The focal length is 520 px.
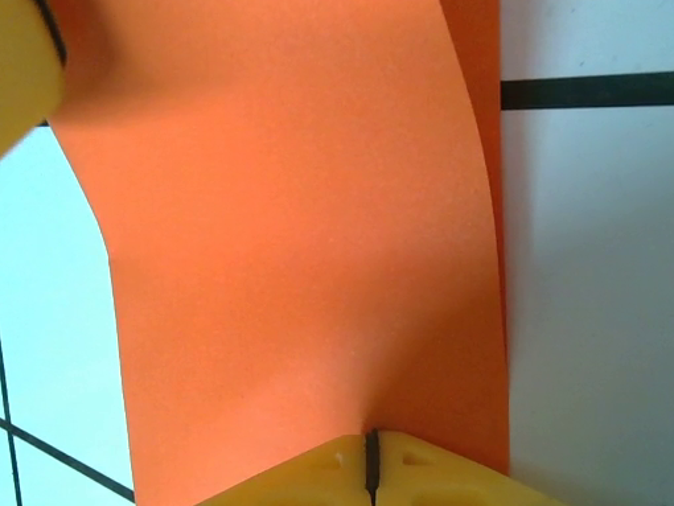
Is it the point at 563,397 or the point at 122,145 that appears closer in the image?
the point at 563,397

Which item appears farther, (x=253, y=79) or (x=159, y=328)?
(x=159, y=328)

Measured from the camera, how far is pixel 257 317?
100 mm

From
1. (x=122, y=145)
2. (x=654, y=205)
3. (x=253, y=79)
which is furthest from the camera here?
(x=122, y=145)

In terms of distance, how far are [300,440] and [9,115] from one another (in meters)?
0.071

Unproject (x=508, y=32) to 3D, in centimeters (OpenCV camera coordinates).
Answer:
(2.4, -3.0, 7.1)

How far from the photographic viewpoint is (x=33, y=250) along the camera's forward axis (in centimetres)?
15.2

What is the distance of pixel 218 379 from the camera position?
4.33 inches

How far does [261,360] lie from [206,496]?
0.141 feet

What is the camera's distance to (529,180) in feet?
0.237

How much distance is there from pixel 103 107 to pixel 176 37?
1.01 inches

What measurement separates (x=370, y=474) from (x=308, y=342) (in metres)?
0.028

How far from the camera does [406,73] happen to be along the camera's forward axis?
0.248 ft

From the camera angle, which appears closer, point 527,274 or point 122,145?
point 527,274

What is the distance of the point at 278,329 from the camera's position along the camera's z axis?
98 millimetres

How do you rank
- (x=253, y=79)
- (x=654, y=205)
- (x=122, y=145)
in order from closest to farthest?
(x=654, y=205)
(x=253, y=79)
(x=122, y=145)

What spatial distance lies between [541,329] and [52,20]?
8.5 cm

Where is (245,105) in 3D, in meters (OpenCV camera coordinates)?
(-0.016, -0.026, 0.092)

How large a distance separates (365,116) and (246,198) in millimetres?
28

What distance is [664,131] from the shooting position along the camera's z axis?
0.062 meters

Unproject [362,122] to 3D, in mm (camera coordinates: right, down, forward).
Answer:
(4, -20, 81)

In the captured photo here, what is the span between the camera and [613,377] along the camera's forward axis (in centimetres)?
6.9

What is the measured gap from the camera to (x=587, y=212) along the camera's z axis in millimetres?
69
